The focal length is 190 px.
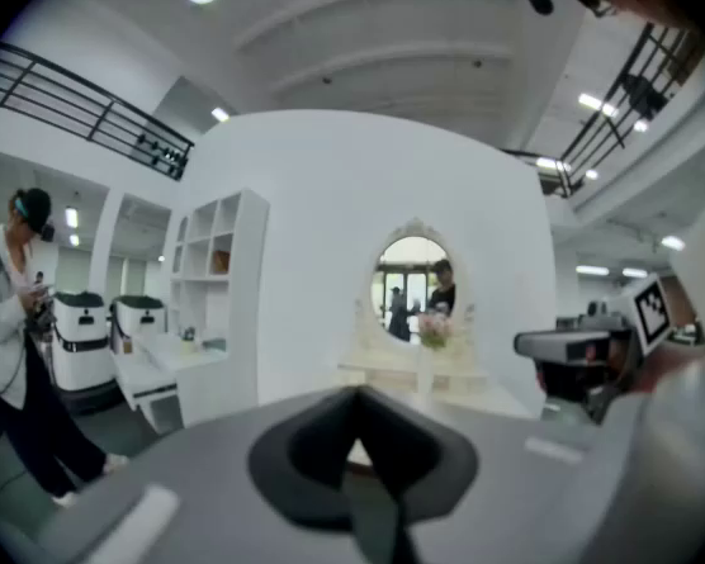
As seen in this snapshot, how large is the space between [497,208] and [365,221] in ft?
2.469

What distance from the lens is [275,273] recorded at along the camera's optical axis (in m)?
1.268

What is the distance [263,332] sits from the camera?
124.2 cm

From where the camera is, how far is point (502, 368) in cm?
76.6

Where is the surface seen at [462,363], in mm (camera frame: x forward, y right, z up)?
(815, 539, -395)

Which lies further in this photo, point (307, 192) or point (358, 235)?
point (307, 192)

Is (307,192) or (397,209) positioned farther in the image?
(307,192)

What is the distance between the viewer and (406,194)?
3.435 ft

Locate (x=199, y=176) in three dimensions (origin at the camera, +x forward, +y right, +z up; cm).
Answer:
(184.2, -188.0, 132.5)

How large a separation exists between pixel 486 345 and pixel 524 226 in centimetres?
67.6

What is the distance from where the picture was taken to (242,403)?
106.6cm

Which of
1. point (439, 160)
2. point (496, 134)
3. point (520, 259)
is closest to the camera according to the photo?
point (520, 259)

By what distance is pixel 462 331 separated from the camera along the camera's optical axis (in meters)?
0.838

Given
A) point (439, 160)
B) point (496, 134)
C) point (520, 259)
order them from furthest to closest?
1. point (496, 134)
2. point (439, 160)
3. point (520, 259)

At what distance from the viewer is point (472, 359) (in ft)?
2.636

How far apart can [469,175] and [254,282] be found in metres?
1.533

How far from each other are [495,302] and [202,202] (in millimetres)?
2708

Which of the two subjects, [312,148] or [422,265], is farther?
[312,148]

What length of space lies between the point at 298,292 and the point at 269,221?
2.018 feet

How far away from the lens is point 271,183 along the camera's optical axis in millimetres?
1399

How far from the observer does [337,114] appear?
131.2 cm

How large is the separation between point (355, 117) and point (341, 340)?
64.91 inches

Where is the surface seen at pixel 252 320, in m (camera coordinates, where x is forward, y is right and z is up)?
(1.231, -0.695, -0.261)
